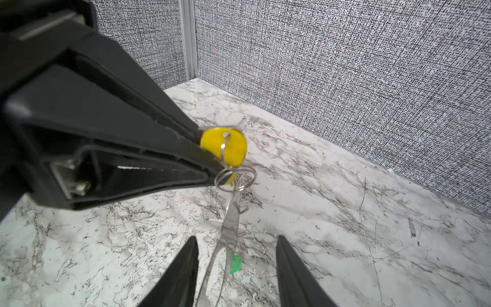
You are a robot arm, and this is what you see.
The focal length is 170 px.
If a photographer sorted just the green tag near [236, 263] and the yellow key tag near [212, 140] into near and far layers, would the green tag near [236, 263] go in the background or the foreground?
The background.
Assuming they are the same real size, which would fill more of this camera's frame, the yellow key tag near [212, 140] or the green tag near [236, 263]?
The yellow key tag.
